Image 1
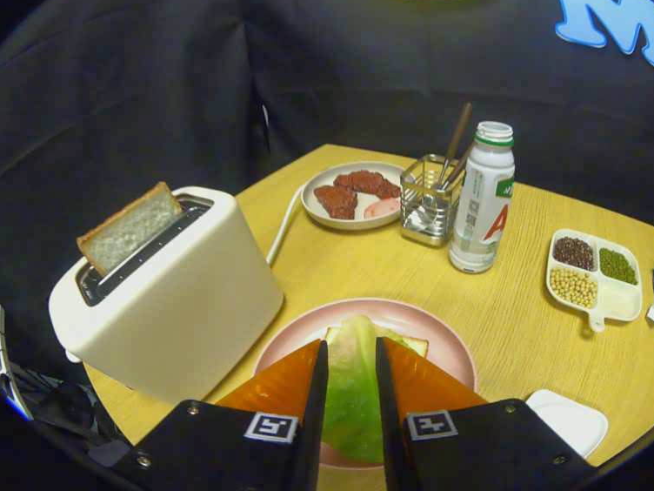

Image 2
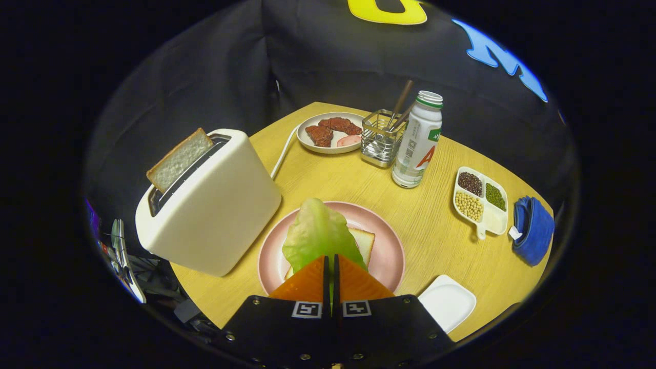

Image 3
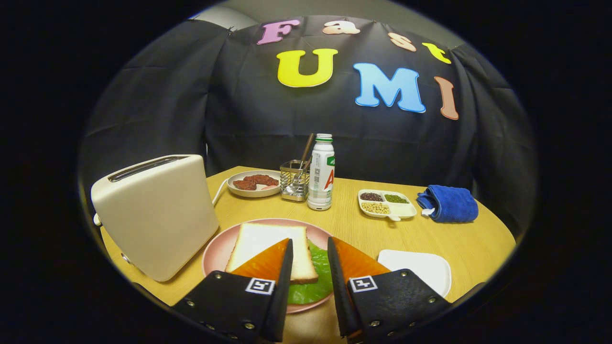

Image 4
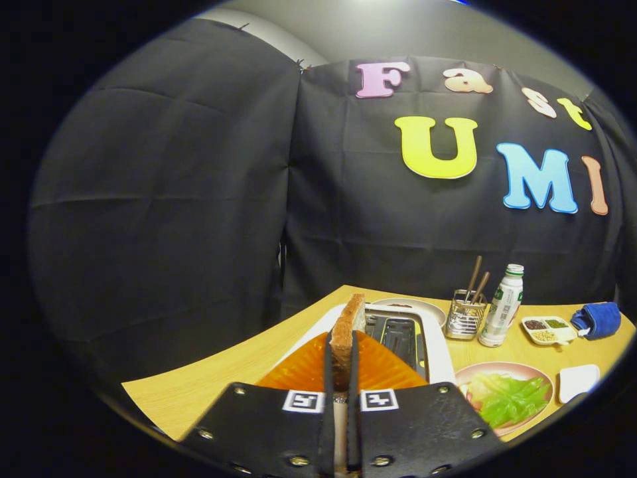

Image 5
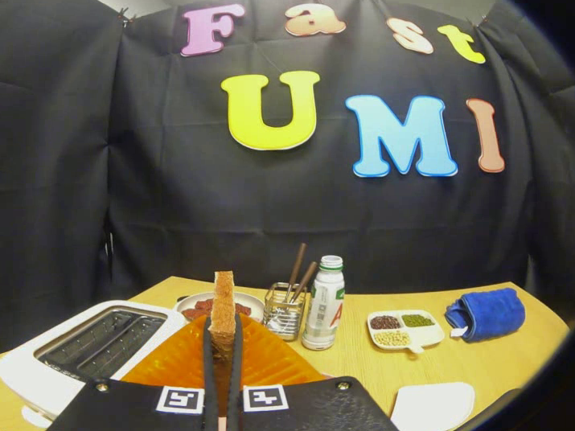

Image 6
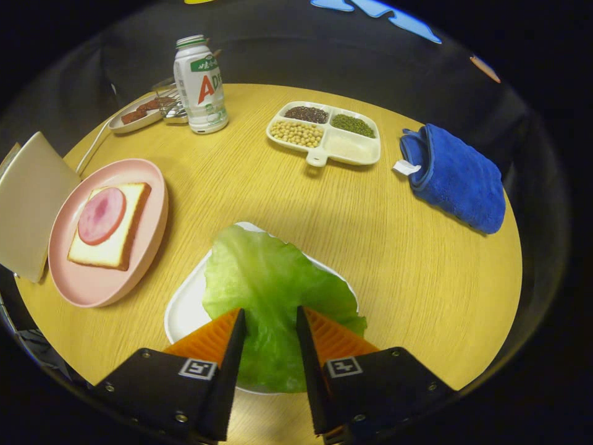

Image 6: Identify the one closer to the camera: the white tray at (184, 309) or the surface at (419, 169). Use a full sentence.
Of the white tray at (184, 309) and the surface at (419, 169), the one in front from the camera's view is the white tray at (184, 309).
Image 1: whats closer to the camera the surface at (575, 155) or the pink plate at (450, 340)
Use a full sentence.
Of the two, the surface at (575, 155) and the pink plate at (450, 340), the one nearest the camera is the pink plate at (450, 340).
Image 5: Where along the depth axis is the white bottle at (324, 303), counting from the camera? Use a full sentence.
The range from the camera to the white bottle at (324, 303) is 16.5 inches.
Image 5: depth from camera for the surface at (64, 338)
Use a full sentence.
The surface at (64, 338) sits 6.4 inches from the camera.
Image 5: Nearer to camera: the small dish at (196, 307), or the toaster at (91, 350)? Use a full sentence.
When the small dish at (196, 307) and the toaster at (91, 350) are compared by distance to the camera, the closer is the toaster.
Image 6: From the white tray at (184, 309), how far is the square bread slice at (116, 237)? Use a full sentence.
A string stretched from the white tray at (184, 309) to the square bread slice at (116, 237) would measure 4.4 inches.
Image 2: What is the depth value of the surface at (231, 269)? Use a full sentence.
Looking through the camera, the surface at (231, 269) is about 8.7 inches away.
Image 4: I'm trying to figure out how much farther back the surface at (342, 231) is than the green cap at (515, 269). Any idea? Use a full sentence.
The additional distance from the camera to the surface at (342, 231), beyond the green cap at (515, 269), is 21.3 inches.
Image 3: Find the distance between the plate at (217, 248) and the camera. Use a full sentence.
By my estimate, the plate at (217, 248) is 7.0 inches from the camera.
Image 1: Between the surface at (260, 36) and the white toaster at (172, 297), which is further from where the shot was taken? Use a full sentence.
Measured from the camera, the farther of the white toaster at (172, 297) and the surface at (260, 36) is the surface at (260, 36).
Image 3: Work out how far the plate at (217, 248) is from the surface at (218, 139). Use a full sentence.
Taking depth into account, the plate at (217, 248) and the surface at (218, 139) are 31.9 inches apart.
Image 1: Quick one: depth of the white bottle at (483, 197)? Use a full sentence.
The range from the camera to the white bottle at (483, 197) is 9.6 inches.
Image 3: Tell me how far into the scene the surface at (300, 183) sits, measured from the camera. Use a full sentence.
By my estimate, the surface at (300, 183) is 16.5 inches from the camera.
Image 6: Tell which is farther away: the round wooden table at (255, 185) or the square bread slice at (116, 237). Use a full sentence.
Between the round wooden table at (255, 185) and the square bread slice at (116, 237), the one lying at greater depth is the round wooden table.
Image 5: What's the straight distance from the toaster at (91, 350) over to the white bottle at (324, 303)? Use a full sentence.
In the real scene, the toaster at (91, 350) and the white bottle at (324, 303) are separated by 13.8 inches, point to point.
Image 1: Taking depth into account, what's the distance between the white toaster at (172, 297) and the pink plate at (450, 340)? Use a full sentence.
A string stretched from the white toaster at (172, 297) to the pink plate at (450, 340) would measure 9.7 inches.
